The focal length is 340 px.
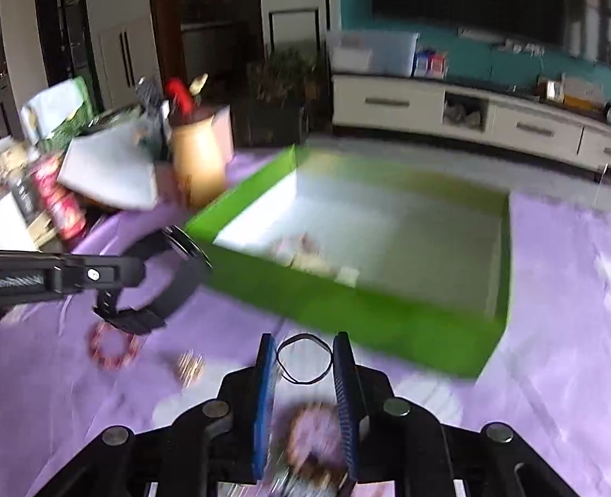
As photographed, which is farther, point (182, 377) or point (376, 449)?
point (182, 377)

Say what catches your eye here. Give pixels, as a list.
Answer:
- brown bead bracelet (312, 437)

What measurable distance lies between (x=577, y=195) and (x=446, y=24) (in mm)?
1169

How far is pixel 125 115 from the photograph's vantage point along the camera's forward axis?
1.680 feet

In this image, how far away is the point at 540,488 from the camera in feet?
0.140

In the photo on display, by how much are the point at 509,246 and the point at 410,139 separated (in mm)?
1701

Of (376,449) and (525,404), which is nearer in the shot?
(376,449)

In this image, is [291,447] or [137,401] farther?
[137,401]

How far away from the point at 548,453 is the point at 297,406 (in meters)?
0.199

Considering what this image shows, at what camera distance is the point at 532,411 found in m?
0.199

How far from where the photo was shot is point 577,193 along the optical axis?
1.349 metres

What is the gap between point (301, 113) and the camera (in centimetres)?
165.4

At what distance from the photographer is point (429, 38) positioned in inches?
63.25

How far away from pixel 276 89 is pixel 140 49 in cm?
135.9

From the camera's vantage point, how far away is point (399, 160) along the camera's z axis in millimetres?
1614

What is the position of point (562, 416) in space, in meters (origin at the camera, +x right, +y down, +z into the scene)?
(0.205, 0.132, 0.188)

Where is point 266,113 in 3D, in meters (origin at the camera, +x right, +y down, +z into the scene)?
(-0.207, -0.712, 1.693)

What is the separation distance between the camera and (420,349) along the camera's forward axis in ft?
0.766
